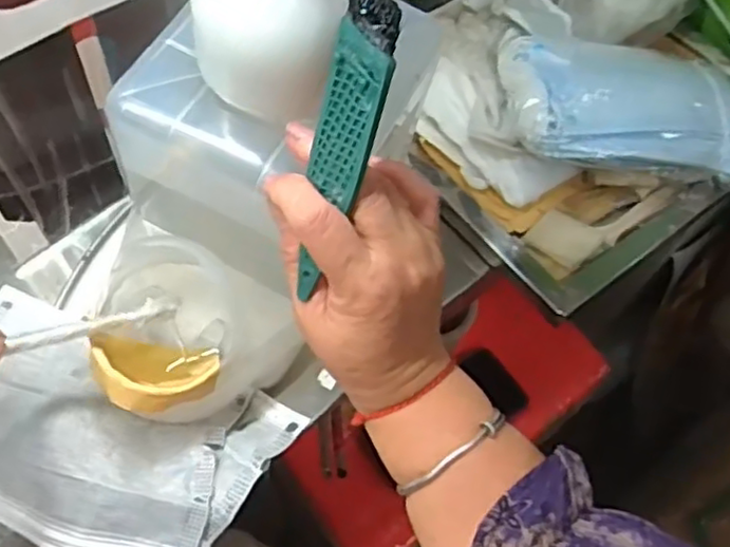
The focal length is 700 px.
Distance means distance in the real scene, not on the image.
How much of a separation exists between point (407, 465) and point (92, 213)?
32.0 cm

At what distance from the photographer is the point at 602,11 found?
594 mm

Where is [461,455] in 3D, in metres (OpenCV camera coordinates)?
(0.045, 0.085, 0.325)

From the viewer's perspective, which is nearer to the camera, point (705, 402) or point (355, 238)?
point (355, 238)

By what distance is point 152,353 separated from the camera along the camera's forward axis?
41.3 cm

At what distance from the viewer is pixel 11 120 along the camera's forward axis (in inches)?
16.65

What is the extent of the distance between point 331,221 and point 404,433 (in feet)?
0.37

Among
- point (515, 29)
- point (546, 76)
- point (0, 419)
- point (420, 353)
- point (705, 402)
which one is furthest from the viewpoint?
point (705, 402)

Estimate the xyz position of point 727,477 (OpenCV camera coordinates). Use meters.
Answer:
(0.397, 0.224, 0.774)

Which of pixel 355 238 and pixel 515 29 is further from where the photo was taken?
pixel 515 29

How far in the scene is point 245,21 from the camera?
1.112 feet

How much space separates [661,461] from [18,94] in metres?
1.07

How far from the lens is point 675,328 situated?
1.04m

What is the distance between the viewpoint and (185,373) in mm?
401

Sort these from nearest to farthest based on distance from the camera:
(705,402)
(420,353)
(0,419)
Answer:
(420,353)
(0,419)
(705,402)

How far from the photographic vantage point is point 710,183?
1.777ft

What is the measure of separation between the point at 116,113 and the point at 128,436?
0.643 ft

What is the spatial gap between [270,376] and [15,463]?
6.20 inches

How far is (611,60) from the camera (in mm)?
537

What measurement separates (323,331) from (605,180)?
32.3 centimetres

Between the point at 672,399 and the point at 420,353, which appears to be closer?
the point at 420,353

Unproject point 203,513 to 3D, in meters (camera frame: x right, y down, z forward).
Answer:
(-0.091, 0.135, 0.391)

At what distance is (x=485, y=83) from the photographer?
55.0 cm
